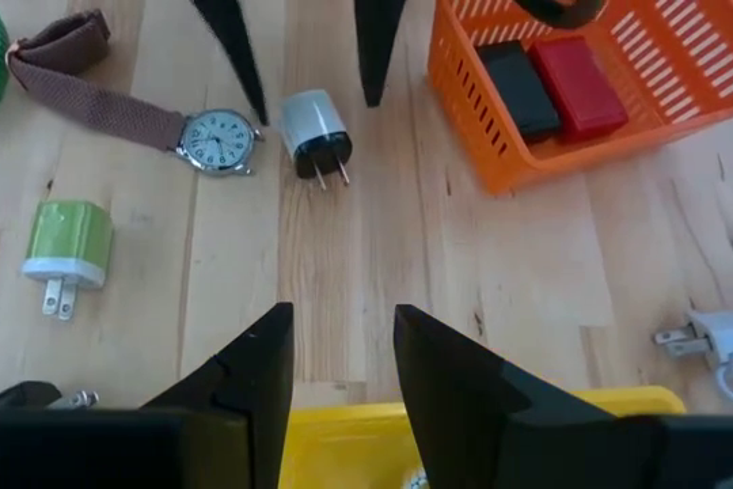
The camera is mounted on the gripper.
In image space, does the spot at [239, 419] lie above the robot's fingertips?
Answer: No.
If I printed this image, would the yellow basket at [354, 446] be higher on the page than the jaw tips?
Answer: No.
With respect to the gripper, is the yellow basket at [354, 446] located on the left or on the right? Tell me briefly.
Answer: Right.
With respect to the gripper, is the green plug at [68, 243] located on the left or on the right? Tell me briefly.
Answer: Left.
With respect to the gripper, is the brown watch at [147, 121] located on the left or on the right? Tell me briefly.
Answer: Left.
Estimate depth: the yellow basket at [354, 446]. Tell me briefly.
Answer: 20.0 centimetres or so.
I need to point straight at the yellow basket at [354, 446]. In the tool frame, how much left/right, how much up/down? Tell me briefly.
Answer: Move 1.3 centimetres to the right and 9.9 centimetres down.
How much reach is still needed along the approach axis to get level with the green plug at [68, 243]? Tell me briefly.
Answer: Estimated 8.5 centimetres.
